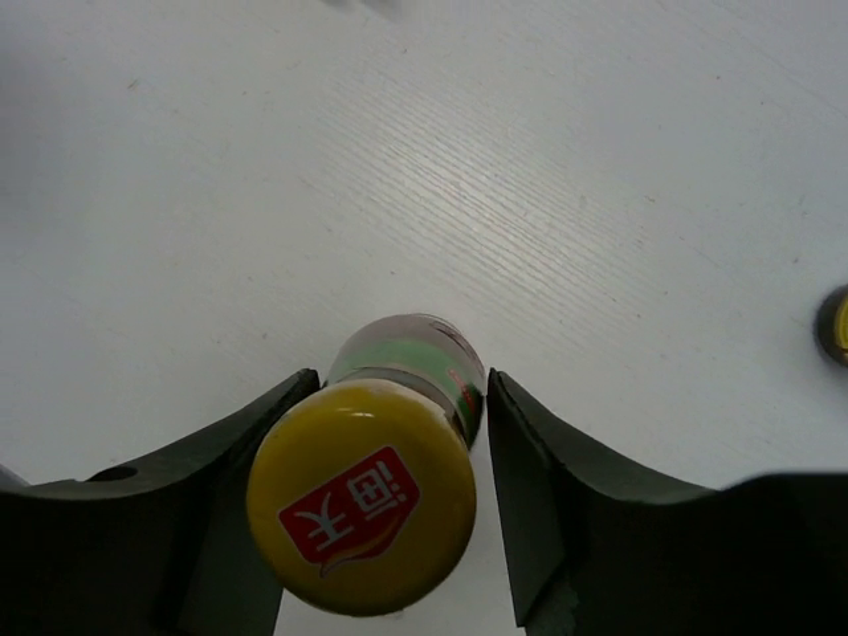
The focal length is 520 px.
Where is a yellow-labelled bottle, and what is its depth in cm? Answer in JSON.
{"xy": [363, 496], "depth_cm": 7.3}
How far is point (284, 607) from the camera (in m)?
0.263
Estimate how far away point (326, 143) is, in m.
0.258
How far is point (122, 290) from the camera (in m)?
0.263
